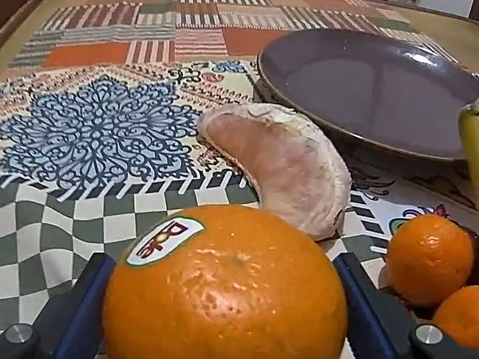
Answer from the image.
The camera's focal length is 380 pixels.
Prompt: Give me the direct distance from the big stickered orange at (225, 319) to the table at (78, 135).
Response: 0.175 m.

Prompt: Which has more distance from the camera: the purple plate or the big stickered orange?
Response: The purple plate.

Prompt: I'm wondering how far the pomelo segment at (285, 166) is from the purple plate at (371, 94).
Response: 0.128 m.

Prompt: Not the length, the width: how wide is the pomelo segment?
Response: 0.044 m.

